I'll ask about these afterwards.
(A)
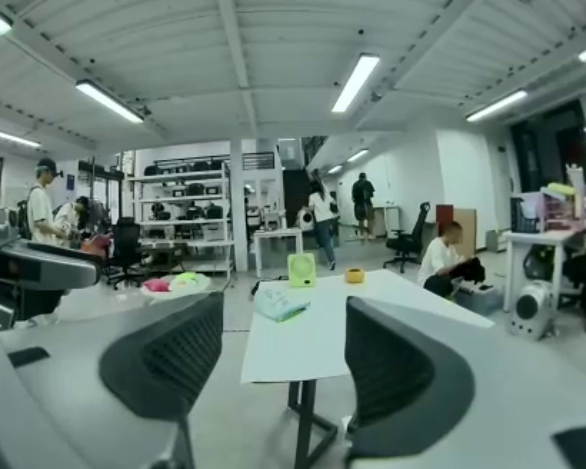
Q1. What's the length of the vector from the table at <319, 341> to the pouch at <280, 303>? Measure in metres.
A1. approx. 0.23 m

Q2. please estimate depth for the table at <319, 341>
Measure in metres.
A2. approx. 0.60 m

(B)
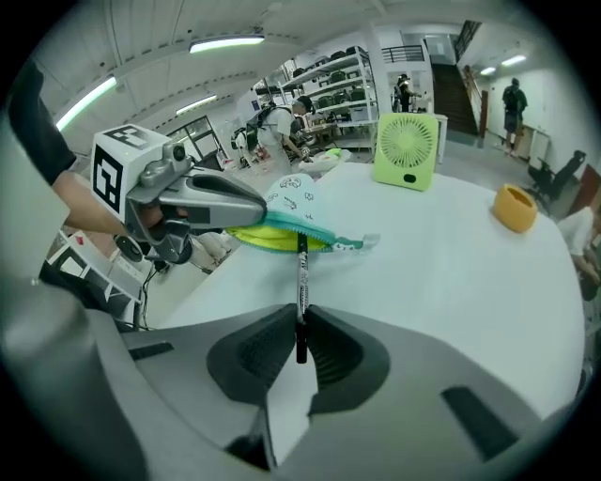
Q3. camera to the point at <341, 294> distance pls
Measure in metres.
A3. approx. 0.16 m

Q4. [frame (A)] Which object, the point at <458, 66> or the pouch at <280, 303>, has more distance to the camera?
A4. the point at <458, 66>

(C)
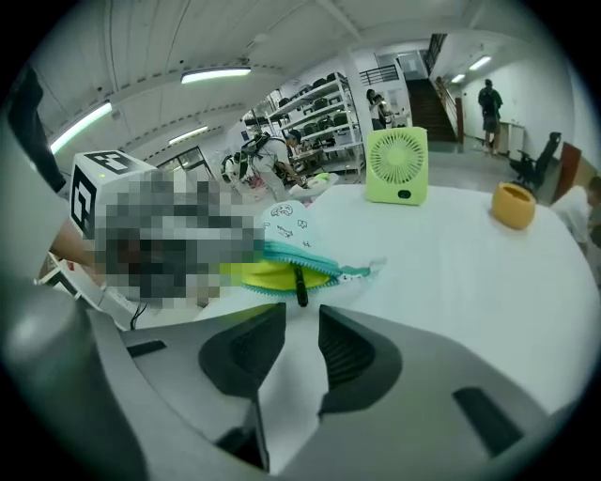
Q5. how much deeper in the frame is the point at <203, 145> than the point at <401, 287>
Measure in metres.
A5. approx. 4.08 m

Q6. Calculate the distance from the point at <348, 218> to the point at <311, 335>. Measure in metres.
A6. approx. 0.23 m

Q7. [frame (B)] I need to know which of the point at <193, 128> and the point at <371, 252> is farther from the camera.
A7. the point at <193, 128>

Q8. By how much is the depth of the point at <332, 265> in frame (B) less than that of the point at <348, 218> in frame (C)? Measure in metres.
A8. 0.09 m

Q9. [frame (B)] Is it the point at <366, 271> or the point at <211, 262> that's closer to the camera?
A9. the point at <366, 271>

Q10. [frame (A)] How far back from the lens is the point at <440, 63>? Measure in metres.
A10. approx. 1.96 m

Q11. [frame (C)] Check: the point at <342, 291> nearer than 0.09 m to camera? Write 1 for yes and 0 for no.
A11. 0

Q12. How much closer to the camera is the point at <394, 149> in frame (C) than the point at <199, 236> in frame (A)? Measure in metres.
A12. 3.74 m

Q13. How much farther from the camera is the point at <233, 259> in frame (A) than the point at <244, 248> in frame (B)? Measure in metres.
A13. 3.78 m

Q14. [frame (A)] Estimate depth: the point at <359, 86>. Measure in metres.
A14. approx. 1.99 m

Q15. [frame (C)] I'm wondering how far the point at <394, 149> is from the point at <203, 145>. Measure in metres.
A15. approx. 6.63 m

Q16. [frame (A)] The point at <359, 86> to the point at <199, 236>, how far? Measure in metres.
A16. approx. 3.65 m

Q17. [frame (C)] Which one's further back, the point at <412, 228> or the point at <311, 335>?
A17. the point at <412, 228>

